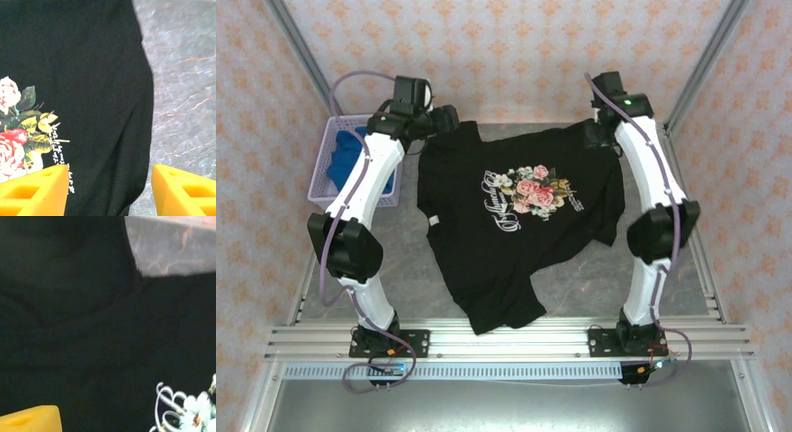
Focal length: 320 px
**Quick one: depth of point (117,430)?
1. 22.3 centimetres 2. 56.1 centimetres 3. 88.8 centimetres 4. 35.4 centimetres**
4

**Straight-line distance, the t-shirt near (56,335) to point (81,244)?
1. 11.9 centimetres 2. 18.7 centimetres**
1

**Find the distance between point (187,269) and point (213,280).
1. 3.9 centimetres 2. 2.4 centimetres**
1

